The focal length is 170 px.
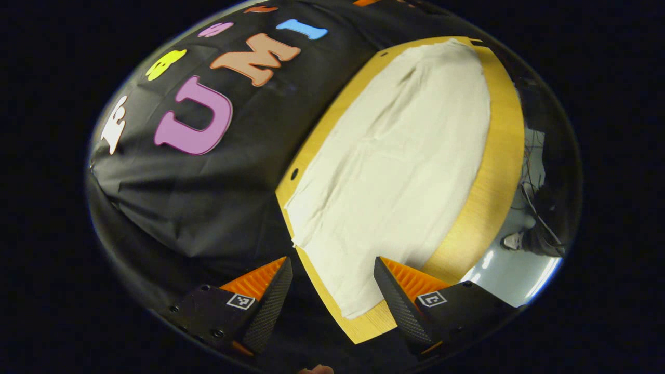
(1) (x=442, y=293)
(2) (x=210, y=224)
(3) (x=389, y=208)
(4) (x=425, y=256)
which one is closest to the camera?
(1) (x=442, y=293)

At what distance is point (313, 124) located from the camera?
0.762 m

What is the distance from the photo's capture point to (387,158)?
26.4cm

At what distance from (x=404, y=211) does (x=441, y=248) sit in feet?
0.249

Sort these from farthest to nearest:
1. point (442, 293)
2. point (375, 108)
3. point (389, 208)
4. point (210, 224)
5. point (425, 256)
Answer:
point (210, 224)
point (375, 108)
point (389, 208)
point (425, 256)
point (442, 293)

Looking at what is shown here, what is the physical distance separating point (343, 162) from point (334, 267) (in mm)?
236

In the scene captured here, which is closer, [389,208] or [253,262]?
[389,208]

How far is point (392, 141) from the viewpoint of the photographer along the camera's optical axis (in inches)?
10.61

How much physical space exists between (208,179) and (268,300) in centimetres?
68.7

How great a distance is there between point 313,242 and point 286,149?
0.553m

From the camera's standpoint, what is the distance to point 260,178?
2.339 ft

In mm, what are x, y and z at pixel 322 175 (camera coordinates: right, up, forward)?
(-25, 45, 434)

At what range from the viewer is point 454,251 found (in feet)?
0.420

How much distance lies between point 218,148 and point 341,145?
1.539 feet

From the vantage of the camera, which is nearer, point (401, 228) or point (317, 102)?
point (401, 228)

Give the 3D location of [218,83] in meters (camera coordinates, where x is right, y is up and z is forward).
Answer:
(-0.403, 0.430, 0.364)

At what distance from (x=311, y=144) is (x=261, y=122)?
241mm

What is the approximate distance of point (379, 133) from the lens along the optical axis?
0.304 meters

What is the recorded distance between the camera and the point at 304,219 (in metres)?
0.363

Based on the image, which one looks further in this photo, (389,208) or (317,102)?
(317,102)

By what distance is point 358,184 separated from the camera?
29.7 cm

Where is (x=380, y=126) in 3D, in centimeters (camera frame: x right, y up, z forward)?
(9.9, 15.0, 31.1)

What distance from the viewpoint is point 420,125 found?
230 millimetres
